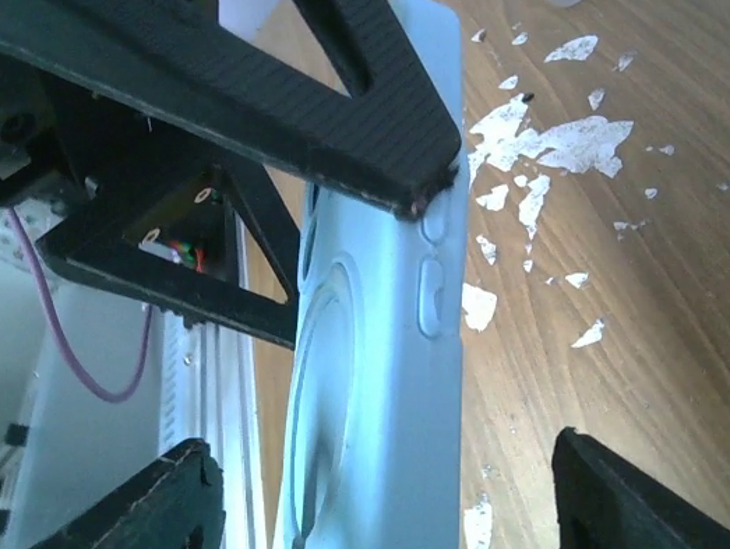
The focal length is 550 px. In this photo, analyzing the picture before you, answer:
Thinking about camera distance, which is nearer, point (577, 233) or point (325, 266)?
point (325, 266)

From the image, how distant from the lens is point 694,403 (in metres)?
0.166

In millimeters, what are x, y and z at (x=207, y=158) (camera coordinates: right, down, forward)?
(-46, -34, 163)

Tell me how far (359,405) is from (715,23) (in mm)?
223

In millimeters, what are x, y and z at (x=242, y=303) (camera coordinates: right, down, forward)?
(-33, 8, 146)

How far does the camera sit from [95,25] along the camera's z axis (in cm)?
6.4

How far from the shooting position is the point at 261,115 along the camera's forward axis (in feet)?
0.228

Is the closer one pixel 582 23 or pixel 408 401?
pixel 408 401

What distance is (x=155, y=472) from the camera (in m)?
0.081

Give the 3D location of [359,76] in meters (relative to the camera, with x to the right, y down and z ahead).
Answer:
(-0.001, -0.028, 0.079)

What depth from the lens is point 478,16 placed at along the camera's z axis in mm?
323

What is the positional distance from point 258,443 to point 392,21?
0.301 meters

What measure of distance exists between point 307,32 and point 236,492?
403 millimetres

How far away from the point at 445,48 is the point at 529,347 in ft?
0.515

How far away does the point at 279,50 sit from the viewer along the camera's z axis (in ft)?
1.814

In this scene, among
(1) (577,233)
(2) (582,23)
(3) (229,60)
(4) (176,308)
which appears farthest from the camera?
(2) (582,23)

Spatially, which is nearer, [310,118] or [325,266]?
[310,118]

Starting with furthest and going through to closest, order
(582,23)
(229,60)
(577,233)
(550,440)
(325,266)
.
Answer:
(582,23), (577,233), (550,440), (325,266), (229,60)

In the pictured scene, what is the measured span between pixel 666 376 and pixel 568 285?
52mm

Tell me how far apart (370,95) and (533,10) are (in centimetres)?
25.9

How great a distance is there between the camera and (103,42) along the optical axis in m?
0.065

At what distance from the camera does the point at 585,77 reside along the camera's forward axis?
0.806ft

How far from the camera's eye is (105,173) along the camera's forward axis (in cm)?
15.4
